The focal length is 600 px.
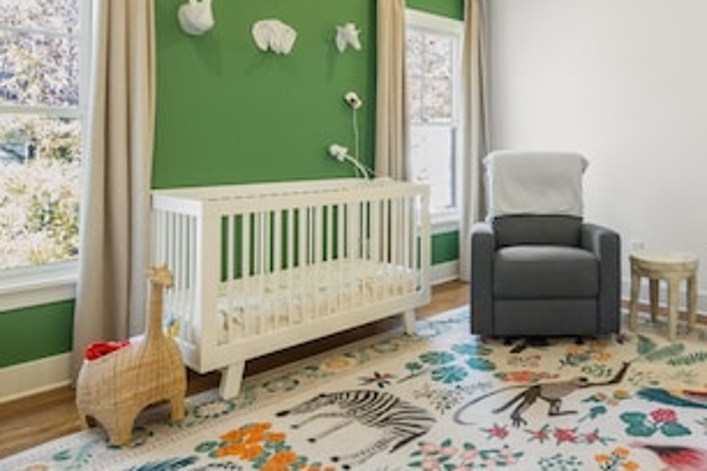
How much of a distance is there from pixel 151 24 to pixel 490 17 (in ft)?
8.69

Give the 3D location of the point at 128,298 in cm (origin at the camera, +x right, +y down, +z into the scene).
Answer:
(-95, 25, 312)

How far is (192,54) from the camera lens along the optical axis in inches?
129

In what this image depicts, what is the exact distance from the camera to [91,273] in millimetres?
3020

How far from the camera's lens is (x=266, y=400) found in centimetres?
283

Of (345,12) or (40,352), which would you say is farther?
(345,12)

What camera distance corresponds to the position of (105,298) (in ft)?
10.2

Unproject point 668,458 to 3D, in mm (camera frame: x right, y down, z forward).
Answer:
(1101, 776, 2026)

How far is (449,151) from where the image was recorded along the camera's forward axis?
4686 mm

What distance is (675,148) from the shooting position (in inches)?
138

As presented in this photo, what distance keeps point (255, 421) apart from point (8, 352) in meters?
1.13

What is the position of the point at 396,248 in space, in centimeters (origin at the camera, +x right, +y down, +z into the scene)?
(27, 6, 348)

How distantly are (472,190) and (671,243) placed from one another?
1570 mm

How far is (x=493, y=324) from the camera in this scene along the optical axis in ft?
10.4

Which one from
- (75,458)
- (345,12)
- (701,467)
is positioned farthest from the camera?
(345,12)

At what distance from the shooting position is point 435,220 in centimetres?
463

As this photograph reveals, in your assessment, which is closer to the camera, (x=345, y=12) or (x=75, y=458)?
(x=75, y=458)

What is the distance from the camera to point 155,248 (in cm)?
317

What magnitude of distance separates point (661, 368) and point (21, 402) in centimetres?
278

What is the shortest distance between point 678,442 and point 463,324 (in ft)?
5.35

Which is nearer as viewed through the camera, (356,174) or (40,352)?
(40,352)

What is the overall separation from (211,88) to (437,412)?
2.02 m

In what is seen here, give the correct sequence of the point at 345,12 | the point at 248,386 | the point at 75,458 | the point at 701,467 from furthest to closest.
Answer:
1. the point at 345,12
2. the point at 248,386
3. the point at 75,458
4. the point at 701,467
